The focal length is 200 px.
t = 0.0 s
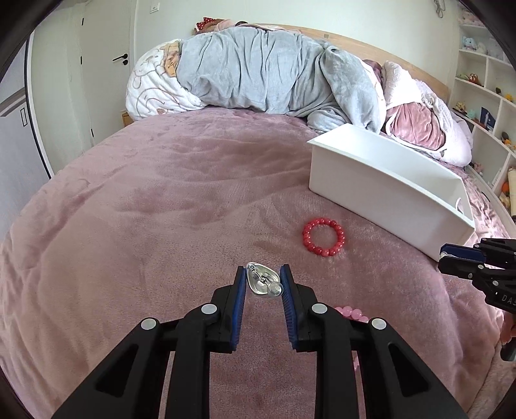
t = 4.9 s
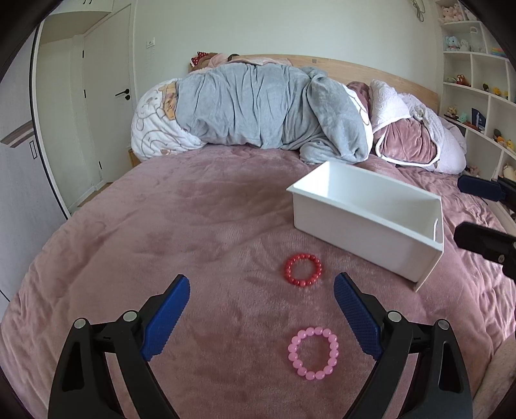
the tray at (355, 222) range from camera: 29.8 cm
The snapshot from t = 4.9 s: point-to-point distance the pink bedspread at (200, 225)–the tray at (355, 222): 31.9 cm
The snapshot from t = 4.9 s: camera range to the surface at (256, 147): 85.9 cm
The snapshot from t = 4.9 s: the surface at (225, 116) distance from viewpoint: 72.6 cm
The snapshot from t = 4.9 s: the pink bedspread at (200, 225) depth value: 43.2 cm
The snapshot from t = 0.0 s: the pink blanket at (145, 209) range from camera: 28.2 cm
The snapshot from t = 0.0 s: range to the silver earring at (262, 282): 11.5 cm
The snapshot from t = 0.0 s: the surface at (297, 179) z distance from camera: 37.0 cm
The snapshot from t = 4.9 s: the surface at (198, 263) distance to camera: 34.2 cm
